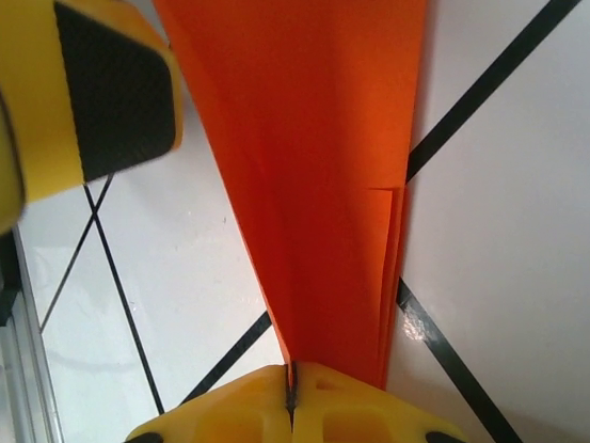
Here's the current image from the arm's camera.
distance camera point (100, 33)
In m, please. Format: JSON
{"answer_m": 0.064}

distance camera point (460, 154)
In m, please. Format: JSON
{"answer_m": 0.077}

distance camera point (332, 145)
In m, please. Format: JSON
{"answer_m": 0.091}

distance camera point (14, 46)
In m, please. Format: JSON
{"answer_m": 0.067}

